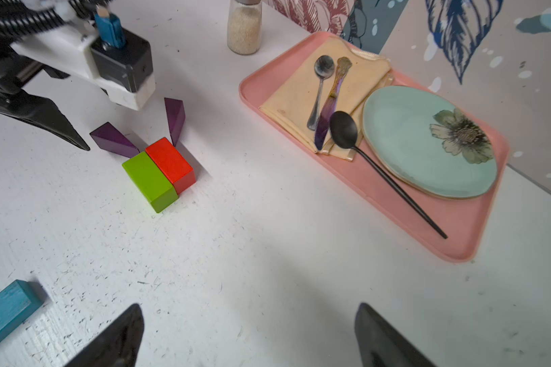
- The green brick at column 157, row 189 sits on which side of the fingers, left or right?
= left
- Distance the end effector must still advance to draw even with the pink tray at column 459, row 216 in millimeters? Roughly is fine. Just the number.
= 193
- How far does the hand need to go straight ahead to be even with the green brick at column 157, row 189 in millimeters? Roughly is fine. Just the number.
= 159
- fingertips—the teal plate at column 425, row 140 distance in millimeters? Roughly is fine. Just the number.
= 391
- Would the gripper have to move left or right to meet the pink tray at column 459, row 216?
= right
